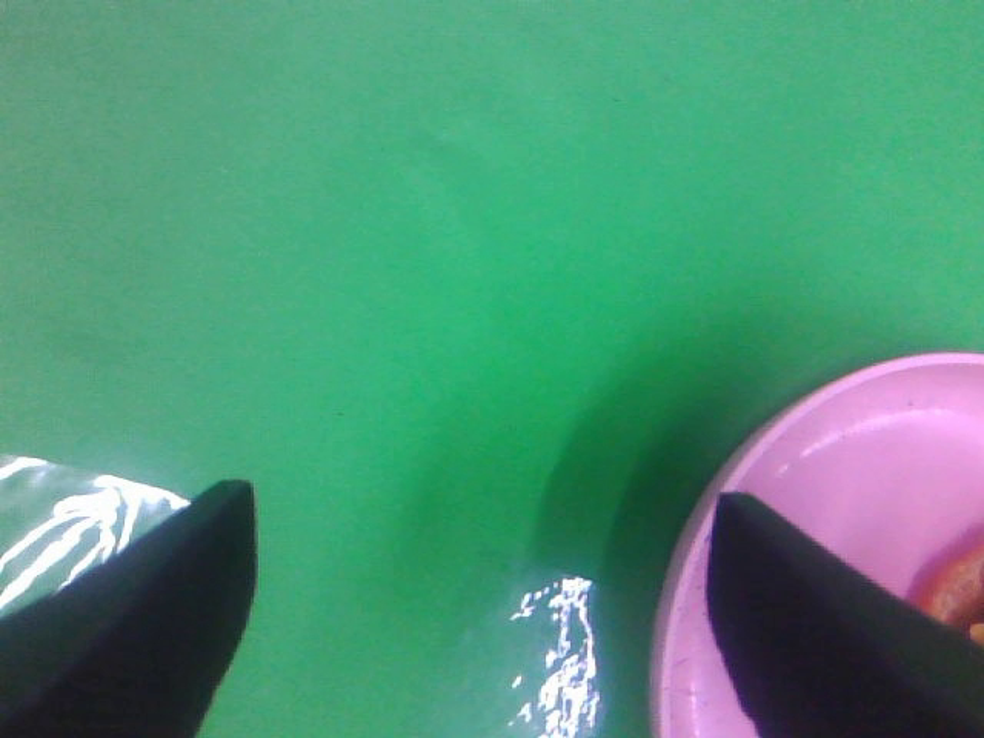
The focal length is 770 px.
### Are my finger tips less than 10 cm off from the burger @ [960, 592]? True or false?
False

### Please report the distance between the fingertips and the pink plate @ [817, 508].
17.0 cm

